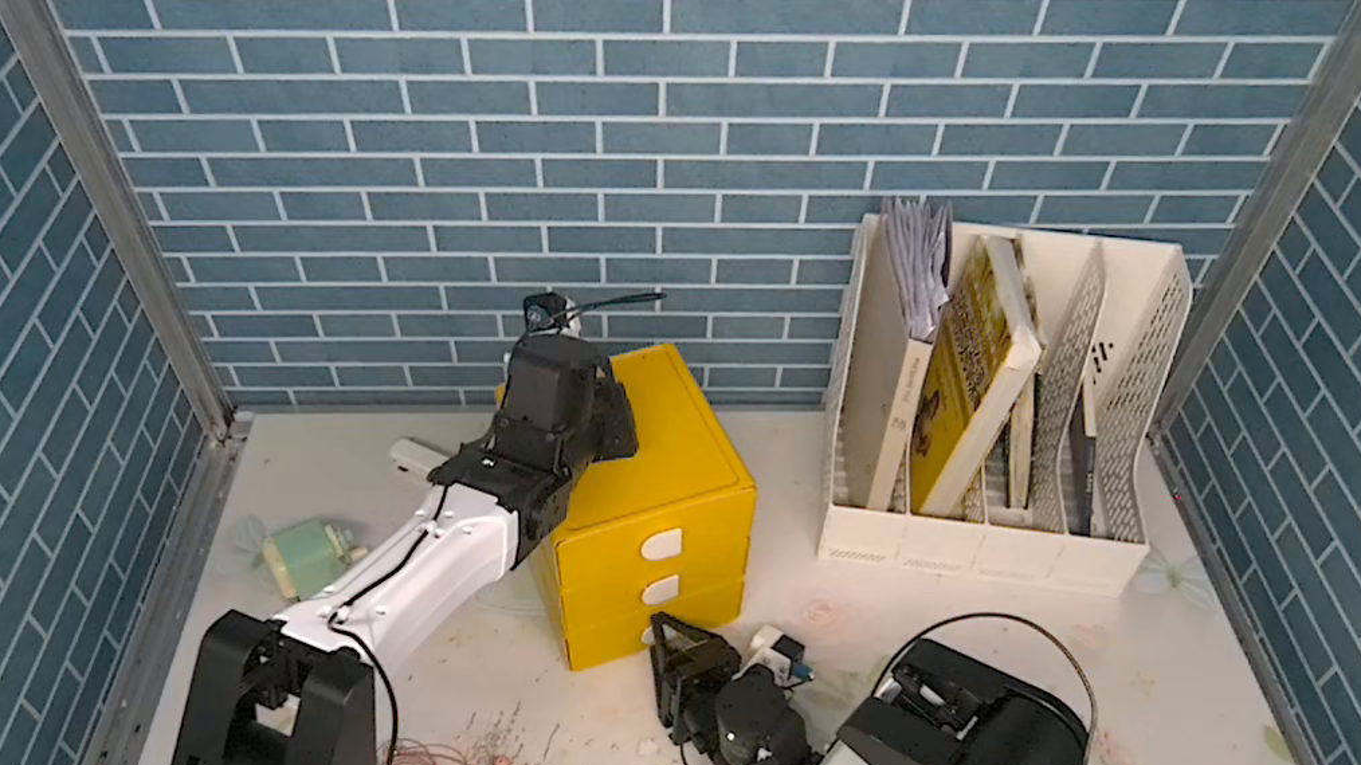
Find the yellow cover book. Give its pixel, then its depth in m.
(983, 349), 0.979 m
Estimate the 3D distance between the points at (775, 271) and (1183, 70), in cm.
43.2
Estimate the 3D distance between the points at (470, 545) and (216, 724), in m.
0.180
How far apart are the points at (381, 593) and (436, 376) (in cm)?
72.2
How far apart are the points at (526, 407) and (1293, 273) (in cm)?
84.0
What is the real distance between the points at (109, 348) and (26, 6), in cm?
32.6
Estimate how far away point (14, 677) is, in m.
0.875
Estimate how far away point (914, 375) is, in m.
0.884
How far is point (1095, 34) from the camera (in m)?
0.916
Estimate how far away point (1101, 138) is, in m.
0.998
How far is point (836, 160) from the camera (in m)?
1.013
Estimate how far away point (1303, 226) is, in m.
1.012
